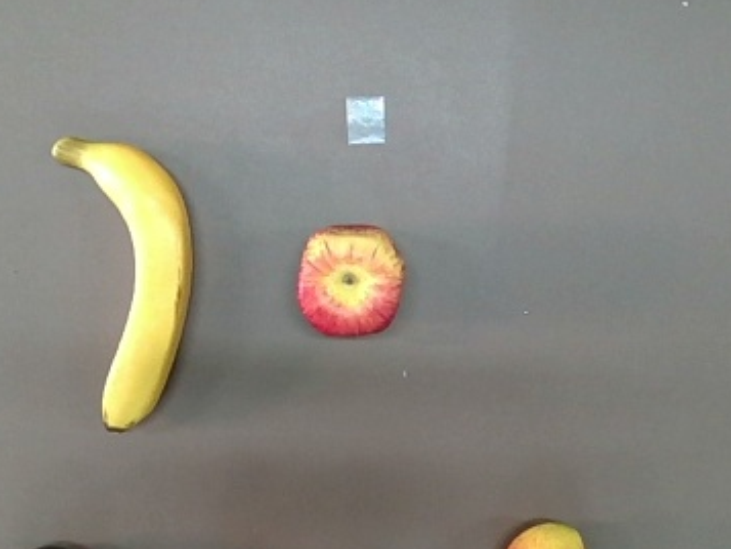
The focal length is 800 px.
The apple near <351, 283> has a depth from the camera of 461 mm.
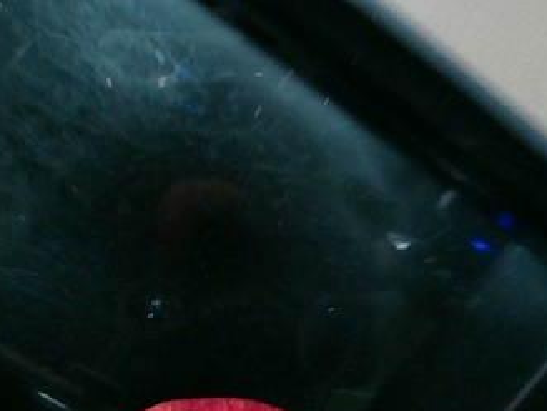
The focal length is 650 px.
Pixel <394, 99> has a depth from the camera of 240 mm.
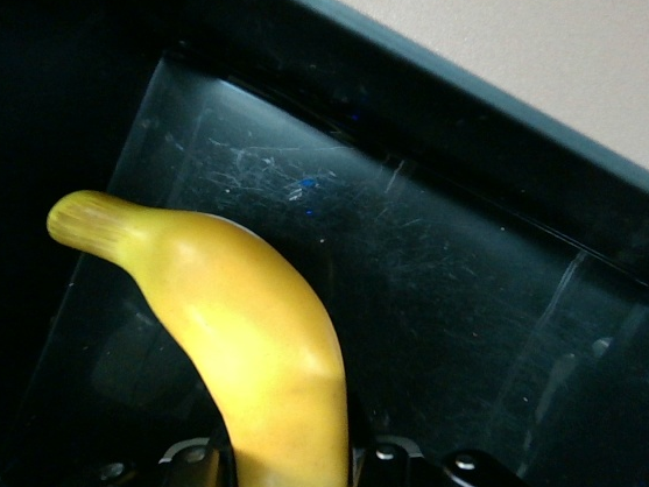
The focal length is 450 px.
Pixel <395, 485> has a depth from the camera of 101 mm.
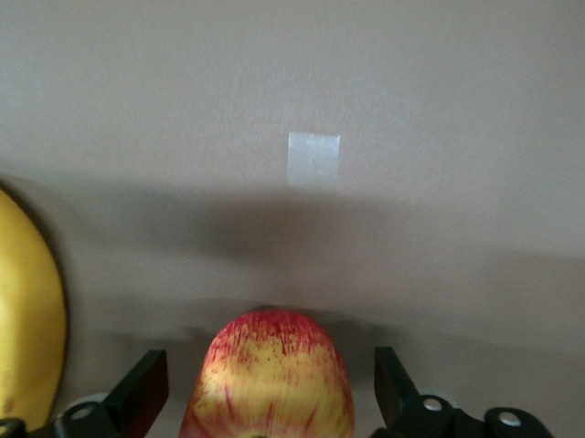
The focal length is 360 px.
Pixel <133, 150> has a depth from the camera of 163 mm.
